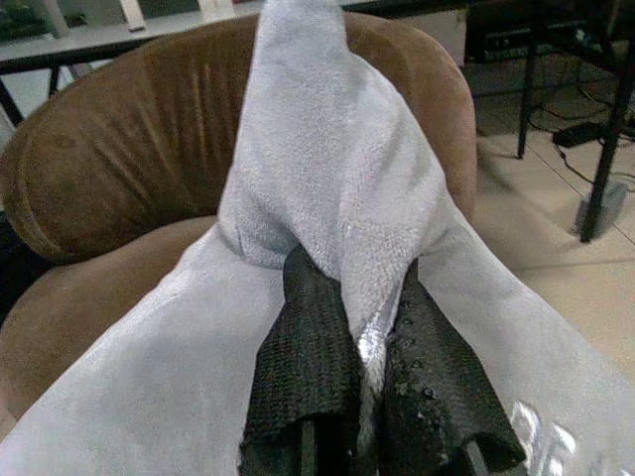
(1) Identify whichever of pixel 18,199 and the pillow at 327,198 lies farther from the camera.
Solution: Pixel 18,199 is the farther one.
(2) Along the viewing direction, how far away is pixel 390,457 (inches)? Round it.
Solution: 2 inches.
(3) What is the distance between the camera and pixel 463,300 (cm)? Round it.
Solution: Close to 11 centimetres.
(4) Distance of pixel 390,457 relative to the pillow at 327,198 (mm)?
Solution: Around 50 millimetres, point to point.
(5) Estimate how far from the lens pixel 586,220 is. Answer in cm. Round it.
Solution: The camera is 115 centimetres from pixel 586,220.
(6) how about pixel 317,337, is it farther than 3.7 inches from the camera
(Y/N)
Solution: N
